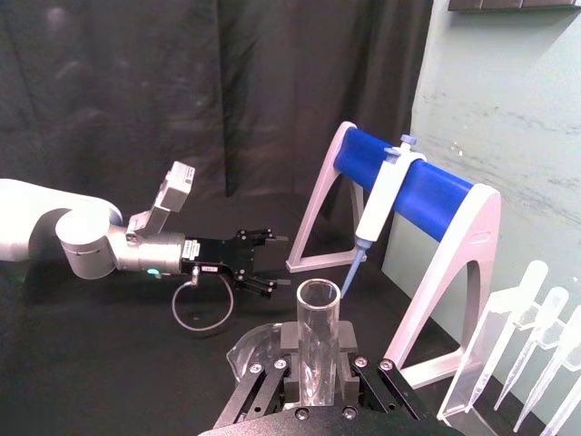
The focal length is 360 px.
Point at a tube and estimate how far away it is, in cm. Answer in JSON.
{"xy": [318, 294], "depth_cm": 14.0}
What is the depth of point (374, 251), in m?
1.102
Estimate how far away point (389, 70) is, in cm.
85.7
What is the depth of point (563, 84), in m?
0.617
